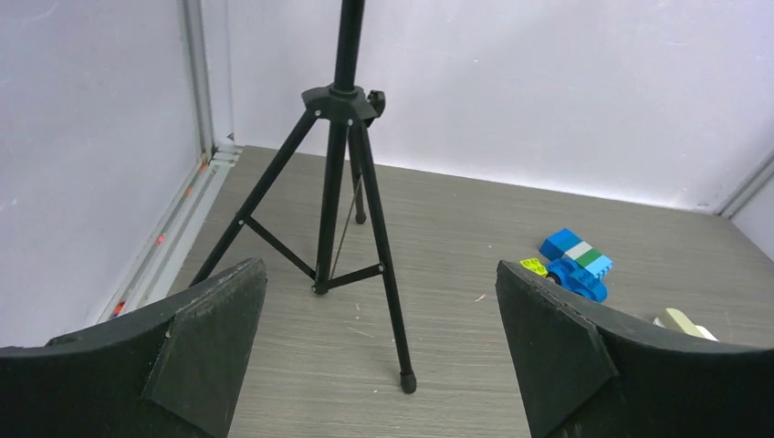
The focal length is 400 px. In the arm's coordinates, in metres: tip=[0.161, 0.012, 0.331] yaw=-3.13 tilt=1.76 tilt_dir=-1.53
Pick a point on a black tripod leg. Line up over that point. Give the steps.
Black tripod leg: at (361, 132)
Where the gripper would land: below the image
Gap right in the image ≈ -0.008 m
Gap up in the image ≈ 0.223 m
Image right, in the arm's axes = (cos(yaw), sin(yaw)) = (cos(-3.13), sin(-3.13)) = (-1.000, -0.012)
Image up, in the arm's axes = (-sin(yaw), cos(yaw)) = (0.012, -1.000)
Move = gap right × image right + gap up × image up = -0.008 × (-1.000, -0.012) + 0.223 × (0.012, -1.000) = (0.011, -0.223) m
Target = tip + move = (0.161, 0.012) + (0.011, -0.223) = (0.172, -0.211) m
Length of the move = √(0.011² + (-0.223)²) = 0.223 m
Lined up before moving (within 0.02 m)? 0.223 ≥ 0.02, so no
